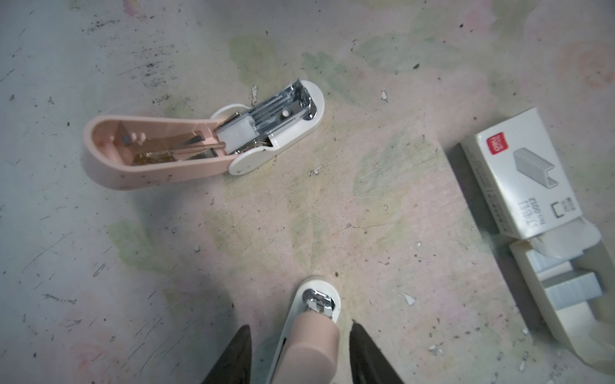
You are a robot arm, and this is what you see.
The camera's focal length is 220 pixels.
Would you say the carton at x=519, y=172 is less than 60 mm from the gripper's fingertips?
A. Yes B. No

B

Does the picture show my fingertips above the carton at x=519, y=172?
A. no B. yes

A

